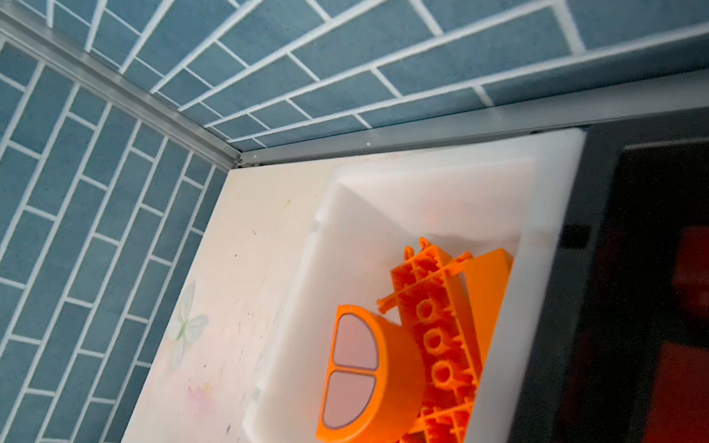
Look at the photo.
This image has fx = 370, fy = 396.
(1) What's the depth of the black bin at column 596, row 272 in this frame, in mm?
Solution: 110 mm
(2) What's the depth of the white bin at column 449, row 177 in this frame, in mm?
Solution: 159 mm
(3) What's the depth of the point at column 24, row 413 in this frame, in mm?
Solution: 420 mm
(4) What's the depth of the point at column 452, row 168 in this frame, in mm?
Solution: 152 mm
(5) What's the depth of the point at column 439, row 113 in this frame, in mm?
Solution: 304 mm
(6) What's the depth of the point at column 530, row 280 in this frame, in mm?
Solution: 115 mm
